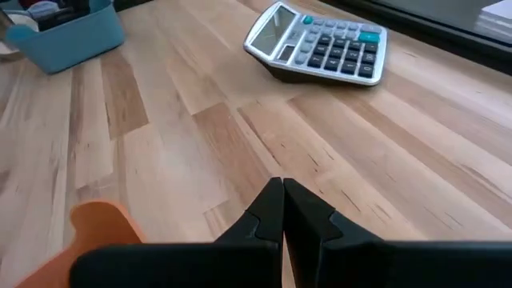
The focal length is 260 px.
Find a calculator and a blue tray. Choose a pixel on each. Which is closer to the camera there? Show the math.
Calculator: at (312, 48), depth: about 28.7 cm
Blue tray: at (62, 46), depth: about 38.7 cm
Comparison: 28.7 < 38.7
Closer to the camera: calculator
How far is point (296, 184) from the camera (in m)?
0.098
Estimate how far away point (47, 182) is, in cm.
24.5
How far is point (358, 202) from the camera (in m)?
0.182
